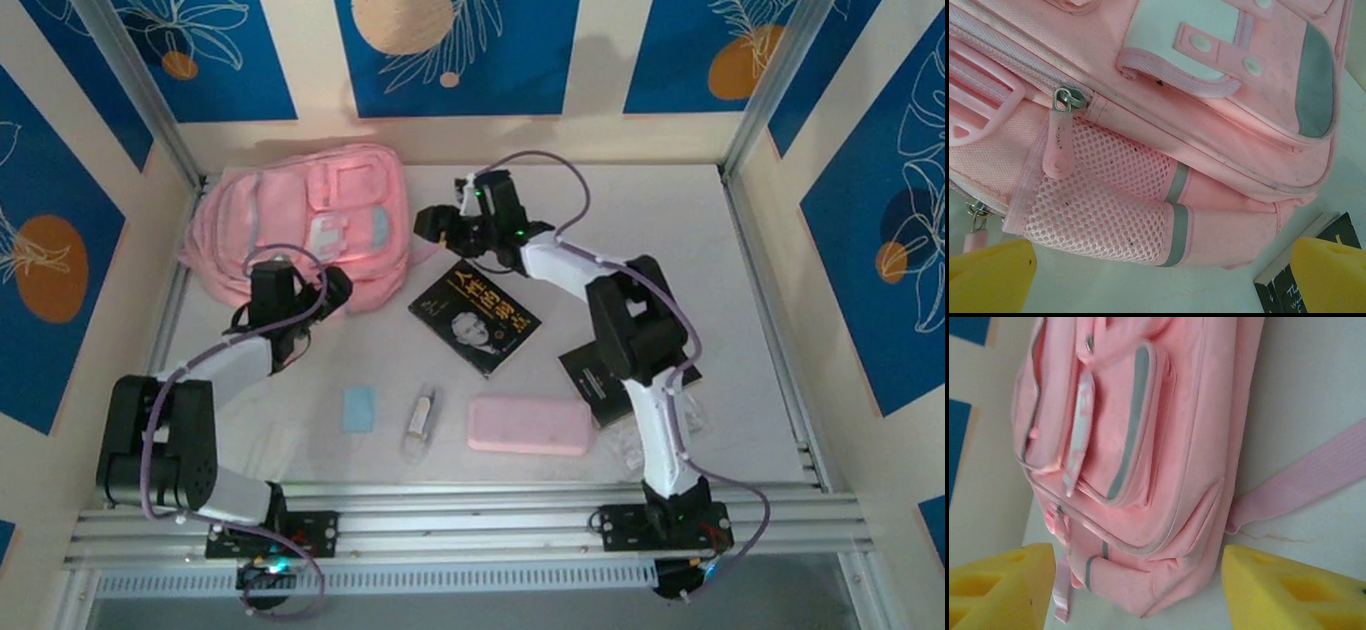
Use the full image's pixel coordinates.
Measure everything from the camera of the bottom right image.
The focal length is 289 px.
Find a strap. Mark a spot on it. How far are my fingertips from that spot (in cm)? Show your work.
Where the fingertips would meet: at (1138, 556), depth ~ 9.4 cm
Strap: at (1311, 475), depth ~ 16.5 cm
Forward = object depth - fingertip depth = 16.5 - 9.4 = 7.1 cm
Right of the fingertips ~ 10.1 cm
Down from the fingertips ~ -2.1 cm
Distance = sqrt(forward**2 + right**2 + down**2) = sqrt(7.1**2 + 10.1**2 + (-2.1)**2) = 12.5 cm
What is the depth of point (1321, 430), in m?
0.166
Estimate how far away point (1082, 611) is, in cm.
33.7
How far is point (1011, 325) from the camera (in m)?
0.546
